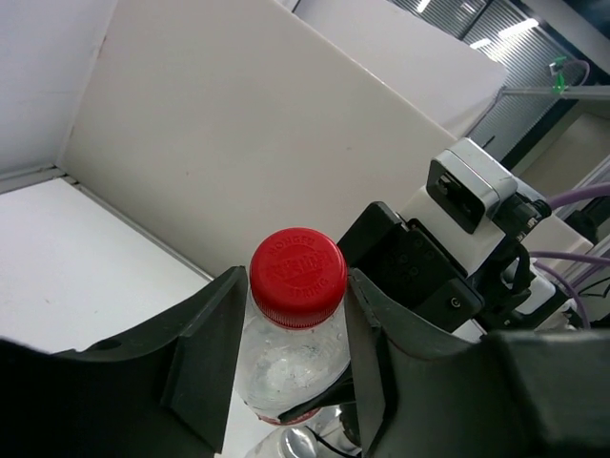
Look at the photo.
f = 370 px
Q: If the image were displayed upside down on a monitor, which of the red cap seen at x=297, y=267 or the bottle seen at x=293, y=350 would a viewer see further up the screen?
A: the bottle
Q: If the items were numbered upward starting from the bottom of the picture, which of the bottle seen at x=293, y=350 or the red cap seen at x=297, y=267 gets the smaller number?
A: the bottle
